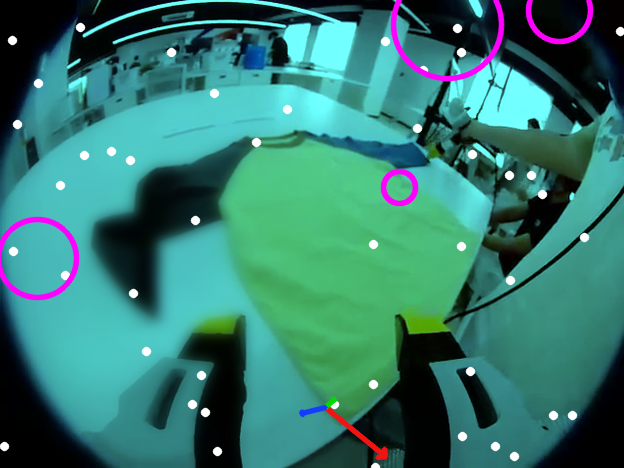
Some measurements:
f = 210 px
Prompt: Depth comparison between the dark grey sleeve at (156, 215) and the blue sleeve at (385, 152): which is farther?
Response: The blue sleeve.

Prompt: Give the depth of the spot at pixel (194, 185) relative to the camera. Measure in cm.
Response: 23.3 cm.

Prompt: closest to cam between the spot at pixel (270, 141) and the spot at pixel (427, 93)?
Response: The spot at pixel (270, 141).

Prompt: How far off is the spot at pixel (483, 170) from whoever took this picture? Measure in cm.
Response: 149.1 cm.

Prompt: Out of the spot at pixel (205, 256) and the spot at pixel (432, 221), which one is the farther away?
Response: The spot at pixel (432, 221).

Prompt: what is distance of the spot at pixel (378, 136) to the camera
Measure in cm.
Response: 56.0 cm.

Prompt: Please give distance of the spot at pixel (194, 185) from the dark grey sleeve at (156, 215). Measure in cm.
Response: 6.6 cm.

